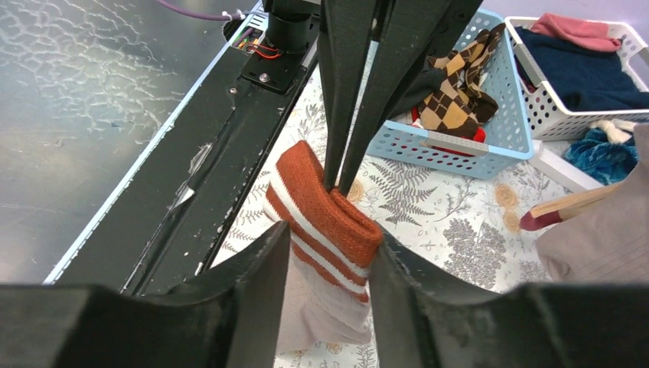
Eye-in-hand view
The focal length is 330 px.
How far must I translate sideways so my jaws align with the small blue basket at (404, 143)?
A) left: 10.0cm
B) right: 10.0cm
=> B
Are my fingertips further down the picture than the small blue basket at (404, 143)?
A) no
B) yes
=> B
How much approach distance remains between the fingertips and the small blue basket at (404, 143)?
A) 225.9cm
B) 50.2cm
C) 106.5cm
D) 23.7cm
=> D
